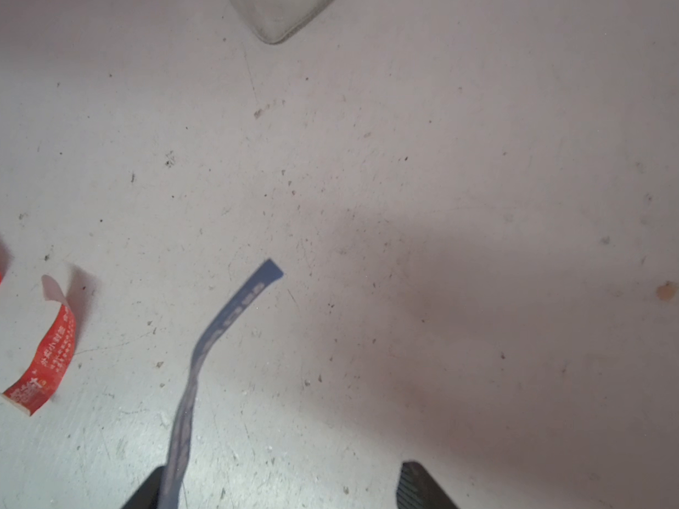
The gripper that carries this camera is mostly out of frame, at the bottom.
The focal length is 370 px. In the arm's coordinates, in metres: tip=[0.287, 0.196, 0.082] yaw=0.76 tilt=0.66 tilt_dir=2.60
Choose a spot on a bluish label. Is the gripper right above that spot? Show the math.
Bluish label: pixel (190, 402)
Where the gripper would land: (325, 423)
Offset right in the picture ≈ -0.067 m
Offset up in the picture ≈ 0.006 m
Picture right, in the arm's axes = (cos(yaw), sin(yaw)) = (cos(0.76), sin(0.76)) = (0.725, 0.689)
Picture up, in the arm's axes = (-sin(yaw), cos(yaw)) = (-0.689, 0.725)
Move = offset right × picture right + offset up × picture up = -0.067 × (0.725, 0.689) + 0.006 × (-0.689, 0.725) = (-0.053, -0.042) m
Target = tip + move = (0.287, 0.196) + (-0.053, -0.042) = (0.234, 0.154) m
Length of the move = √((-0.053)² + (-0.042)²) = 0.068 m
Lined up (within 0.02 m)? 0.068 ≥ 0.02, so no
